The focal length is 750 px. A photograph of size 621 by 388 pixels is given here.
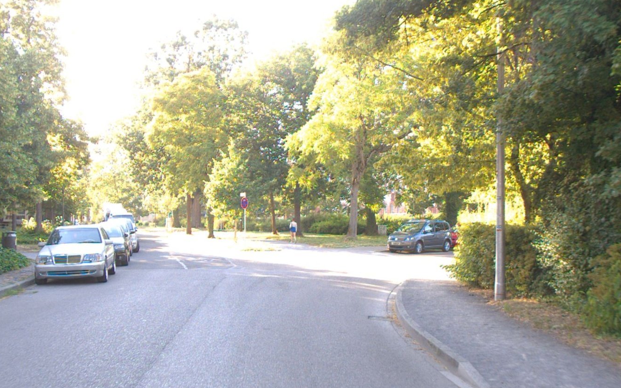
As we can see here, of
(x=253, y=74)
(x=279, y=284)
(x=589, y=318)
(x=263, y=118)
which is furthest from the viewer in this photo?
(x=263, y=118)

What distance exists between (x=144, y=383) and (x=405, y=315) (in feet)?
21.1

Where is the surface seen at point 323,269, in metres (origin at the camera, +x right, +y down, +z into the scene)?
(0.39, 2.34, 24.15)

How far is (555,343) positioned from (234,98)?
170ft

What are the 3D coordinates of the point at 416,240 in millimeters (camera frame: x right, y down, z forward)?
(5437, 2261, 38796)

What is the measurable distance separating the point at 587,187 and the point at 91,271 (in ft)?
38.6

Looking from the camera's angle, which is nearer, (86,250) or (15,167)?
(86,250)

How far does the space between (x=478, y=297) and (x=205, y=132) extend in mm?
46606

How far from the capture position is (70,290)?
1702cm

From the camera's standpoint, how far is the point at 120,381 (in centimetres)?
697

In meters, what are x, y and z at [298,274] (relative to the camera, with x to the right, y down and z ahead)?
(-0.36, 2.26, 22.00)

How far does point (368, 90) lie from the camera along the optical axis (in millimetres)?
42189

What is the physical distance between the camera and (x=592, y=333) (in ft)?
31.4

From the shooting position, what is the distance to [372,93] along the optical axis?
41775mm

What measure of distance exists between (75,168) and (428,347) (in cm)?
3447

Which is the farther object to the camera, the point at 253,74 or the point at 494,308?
the point at 253,74

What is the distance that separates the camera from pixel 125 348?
8.85 meters

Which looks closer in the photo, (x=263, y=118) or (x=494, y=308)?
(x=494, y=308)

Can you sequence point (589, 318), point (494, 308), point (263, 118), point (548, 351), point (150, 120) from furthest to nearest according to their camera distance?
point (150, 120), point (263, 118), point (494, 308), point (589, 318), point (548, 351)

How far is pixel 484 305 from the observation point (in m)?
13.4

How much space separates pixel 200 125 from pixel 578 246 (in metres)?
55.7

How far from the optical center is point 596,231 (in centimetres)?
1149

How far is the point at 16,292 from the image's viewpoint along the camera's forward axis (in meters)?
16.4
